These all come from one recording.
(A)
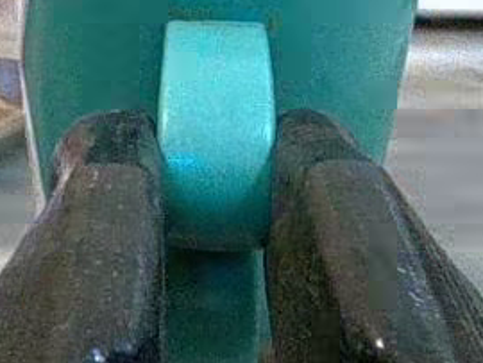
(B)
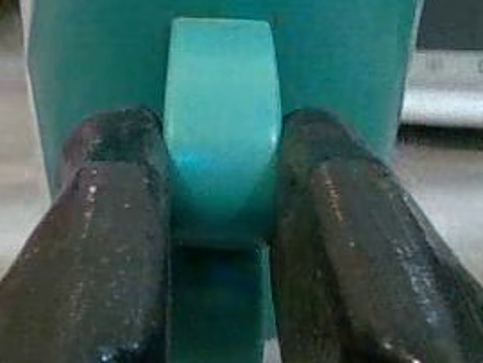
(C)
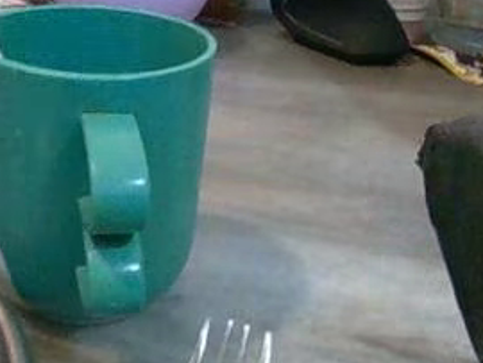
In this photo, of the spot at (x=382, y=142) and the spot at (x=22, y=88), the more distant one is the spot at (x=382, y=142).
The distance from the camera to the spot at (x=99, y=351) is 9.2 inches.
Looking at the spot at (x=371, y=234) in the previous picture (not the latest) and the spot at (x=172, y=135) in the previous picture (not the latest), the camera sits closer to the spot at (x=371, y=234) in the previous picture (not the latest).
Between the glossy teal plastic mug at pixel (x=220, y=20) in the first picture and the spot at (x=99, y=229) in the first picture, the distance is 1.8 inches.
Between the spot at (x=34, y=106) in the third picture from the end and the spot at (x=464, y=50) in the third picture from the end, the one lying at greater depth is the spot at (x=464, y=50) in the third picture from the end.
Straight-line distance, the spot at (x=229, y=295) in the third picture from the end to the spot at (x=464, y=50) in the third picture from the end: 19.8 inches.
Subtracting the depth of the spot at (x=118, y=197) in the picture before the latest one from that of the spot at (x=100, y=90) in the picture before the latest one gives 2.0 inches.
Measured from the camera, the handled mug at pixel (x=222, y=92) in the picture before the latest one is 3.7 inches away.
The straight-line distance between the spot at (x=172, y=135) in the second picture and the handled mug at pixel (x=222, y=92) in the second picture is 0.4 inches.
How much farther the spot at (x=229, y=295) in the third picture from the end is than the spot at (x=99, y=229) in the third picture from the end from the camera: 1.3 inches.
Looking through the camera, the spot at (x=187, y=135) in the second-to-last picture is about 3.6 inches away.
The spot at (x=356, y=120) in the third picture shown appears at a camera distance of 17.5 inches.
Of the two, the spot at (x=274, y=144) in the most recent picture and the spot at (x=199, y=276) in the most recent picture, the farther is the spot at (x=274, y=144) in the most recent picture.
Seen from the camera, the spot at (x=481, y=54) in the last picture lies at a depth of 22.8 inches.
